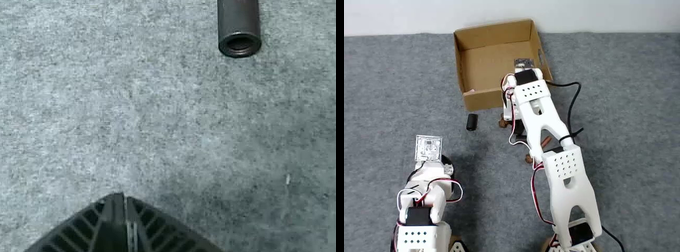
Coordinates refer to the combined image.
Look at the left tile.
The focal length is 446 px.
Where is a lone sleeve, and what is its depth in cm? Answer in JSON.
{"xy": [240, 13], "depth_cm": 19.0}
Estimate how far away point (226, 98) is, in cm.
19.0
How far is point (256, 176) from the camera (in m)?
0.174
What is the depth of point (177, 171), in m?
0.178
